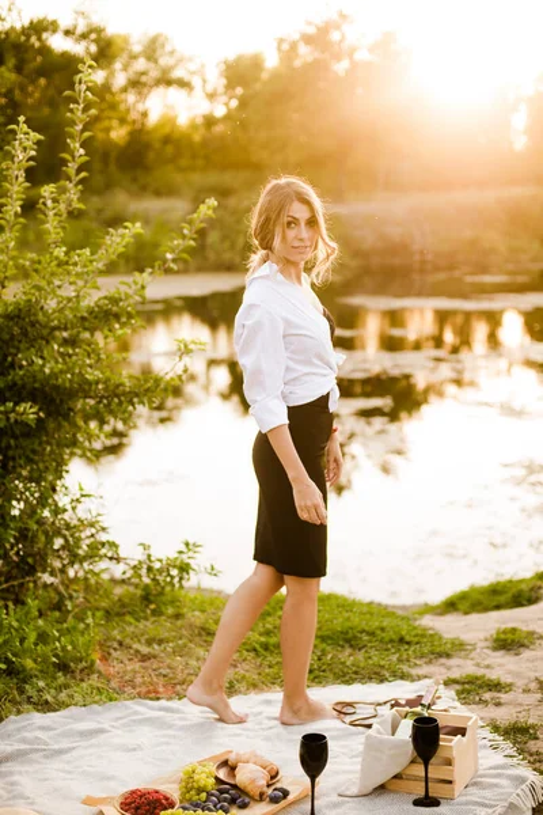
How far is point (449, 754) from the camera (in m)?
2.902
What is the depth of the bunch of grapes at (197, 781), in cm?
284.4
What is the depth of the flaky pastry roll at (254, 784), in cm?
287.5
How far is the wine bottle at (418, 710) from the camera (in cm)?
304.3
